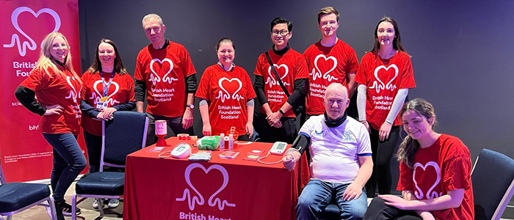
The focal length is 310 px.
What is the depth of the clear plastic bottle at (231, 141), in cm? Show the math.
Endpoints: (231, 132), (231, 149)
Real size ≈ 13.4 cm
Size in pixels = 149 - 132 = 17 px
Depth = focal length × real size / size in pixels = 310 × 13.4 / 17 = 244.4 cm
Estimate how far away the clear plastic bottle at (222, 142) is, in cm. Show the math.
Endpoints: (222, 133), (221, 150)
Real size ≈ 13.3 cm
Size in pixels = √((222 - 221)² + (150 - 133)²) = 17 px
Depth = focal length × real size / size in pixels = 310 × 13.3 / 17 = 242.5 cm
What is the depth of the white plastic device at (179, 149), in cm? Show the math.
Endpoints: (170, 151), (191, 151)
Real size ≈ 14.8 cm
Size in pixels = 191 - 170 = 21 px
Depth = focal length × real size / size in pixels = 310 × 14.8 / 21 = 218.5 cm
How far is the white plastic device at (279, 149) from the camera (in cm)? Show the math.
Endpoints: (269, 151), (287, 143)
Real size ≈ 14.9 cm
Size in pixels = √((287 - 269)² + (151 - 143)²) = 20 px
Depth = focal length × real size / size in pixels = 310 × 14.9 / 20 = 230.9 cm
